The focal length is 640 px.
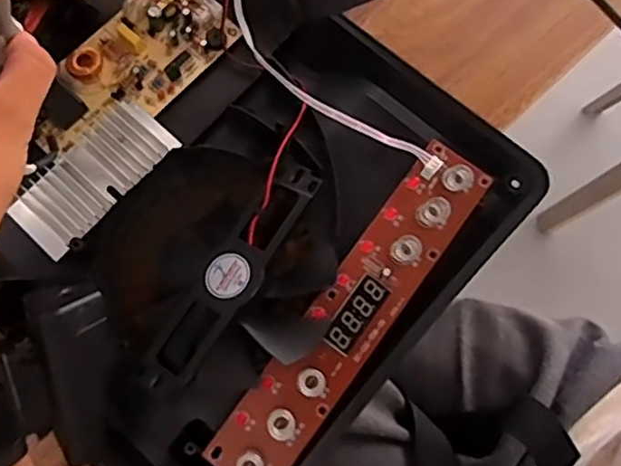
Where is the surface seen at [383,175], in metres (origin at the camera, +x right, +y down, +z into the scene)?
(0.041, -0.035, 0.377)

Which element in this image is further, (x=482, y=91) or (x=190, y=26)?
(x=482, y=91)

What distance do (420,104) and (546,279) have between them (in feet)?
3.110

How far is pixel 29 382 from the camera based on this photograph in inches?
9.71

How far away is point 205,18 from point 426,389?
326mm

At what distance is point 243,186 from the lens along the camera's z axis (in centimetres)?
39.3

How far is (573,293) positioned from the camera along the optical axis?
1232 mm

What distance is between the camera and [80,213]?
35.6 centimetres

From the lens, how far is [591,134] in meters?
1.299

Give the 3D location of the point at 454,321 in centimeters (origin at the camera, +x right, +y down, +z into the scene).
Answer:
(11.8, 7.2, 55.4)

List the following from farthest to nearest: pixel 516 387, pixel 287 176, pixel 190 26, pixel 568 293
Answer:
pixel 568 293 > pixel 516 387 > pixel 190 26 > pixel 287 176

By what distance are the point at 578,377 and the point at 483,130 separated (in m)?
0.237

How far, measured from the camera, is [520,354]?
525 millimetres

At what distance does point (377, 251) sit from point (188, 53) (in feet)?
0.578

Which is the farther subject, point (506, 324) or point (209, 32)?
point (506, 324)

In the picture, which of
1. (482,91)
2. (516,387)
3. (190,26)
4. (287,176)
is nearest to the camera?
(287,176)

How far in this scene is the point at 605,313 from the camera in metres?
1.217

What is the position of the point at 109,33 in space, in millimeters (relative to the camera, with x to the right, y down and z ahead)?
(-133, -131, 397)

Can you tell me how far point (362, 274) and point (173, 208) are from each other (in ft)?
0.404

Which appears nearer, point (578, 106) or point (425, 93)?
point (425, 93)

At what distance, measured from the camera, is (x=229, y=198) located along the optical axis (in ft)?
1.281

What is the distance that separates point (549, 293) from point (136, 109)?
102.7cm

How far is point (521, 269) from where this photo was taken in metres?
1.251
